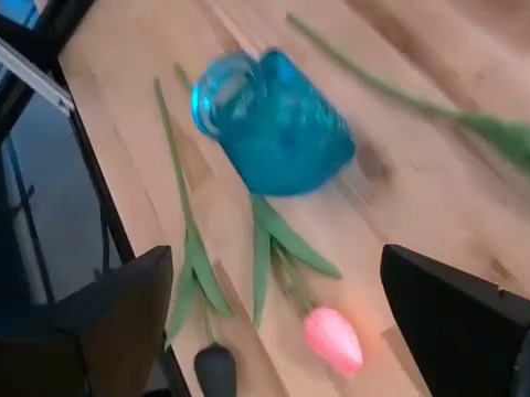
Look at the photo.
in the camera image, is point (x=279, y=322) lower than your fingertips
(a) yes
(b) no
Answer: (a) yes
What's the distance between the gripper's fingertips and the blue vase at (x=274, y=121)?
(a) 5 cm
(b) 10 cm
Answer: (b) 10 cm
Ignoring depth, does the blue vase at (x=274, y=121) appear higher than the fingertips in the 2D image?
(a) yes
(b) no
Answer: (a) yes
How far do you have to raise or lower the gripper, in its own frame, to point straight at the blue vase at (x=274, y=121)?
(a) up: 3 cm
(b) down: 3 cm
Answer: (a) up: 3 cm
